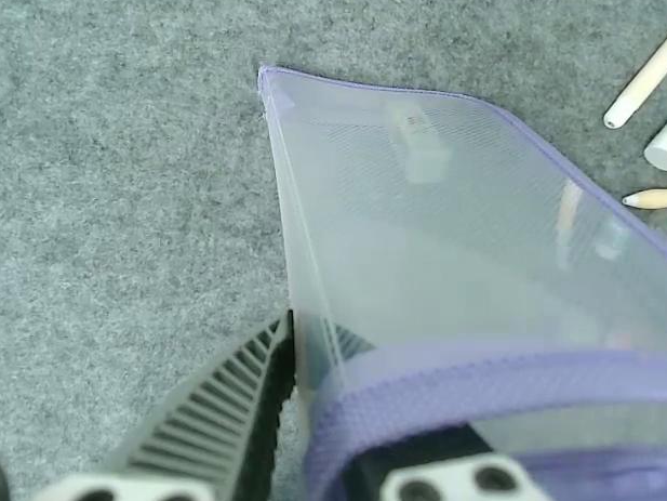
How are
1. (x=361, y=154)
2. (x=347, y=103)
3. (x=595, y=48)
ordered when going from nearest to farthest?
1. (x=361, y=154)
2. (x=347, y=103)
3. (x=595, y=48)

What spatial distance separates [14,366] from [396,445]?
255 mm

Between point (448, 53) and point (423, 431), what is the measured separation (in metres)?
0.242

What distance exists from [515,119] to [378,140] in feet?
0.304

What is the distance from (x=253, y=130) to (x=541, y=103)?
16.2 cm

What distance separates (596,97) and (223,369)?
270 mm

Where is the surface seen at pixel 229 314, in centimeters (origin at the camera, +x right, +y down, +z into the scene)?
(-5.6, 3.5, 26.6)

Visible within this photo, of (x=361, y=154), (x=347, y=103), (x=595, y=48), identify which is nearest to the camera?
(x=361, y=154)

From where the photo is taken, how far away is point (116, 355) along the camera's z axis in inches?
10.31

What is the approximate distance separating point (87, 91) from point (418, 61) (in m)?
0.178

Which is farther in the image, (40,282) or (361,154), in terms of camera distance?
(40,282)

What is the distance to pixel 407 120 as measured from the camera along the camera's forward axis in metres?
0.249

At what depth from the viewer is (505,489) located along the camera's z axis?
70mm

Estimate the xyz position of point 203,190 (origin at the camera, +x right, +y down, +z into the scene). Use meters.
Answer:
(-0.070, -0.032, 0.263)

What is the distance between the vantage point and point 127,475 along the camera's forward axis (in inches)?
2.93

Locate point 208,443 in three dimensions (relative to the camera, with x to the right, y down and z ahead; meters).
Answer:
(-0.021, 0.033, 0.083)

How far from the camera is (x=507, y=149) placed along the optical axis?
0.247 metres

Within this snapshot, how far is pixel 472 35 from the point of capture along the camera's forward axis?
10.70 inches

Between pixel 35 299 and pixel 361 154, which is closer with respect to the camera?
pixel 361 154

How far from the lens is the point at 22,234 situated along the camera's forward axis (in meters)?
0.257

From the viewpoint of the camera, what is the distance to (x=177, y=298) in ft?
0.864

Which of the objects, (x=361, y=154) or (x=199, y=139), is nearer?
(x=361, y=154)

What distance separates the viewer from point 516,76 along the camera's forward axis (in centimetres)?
27.4
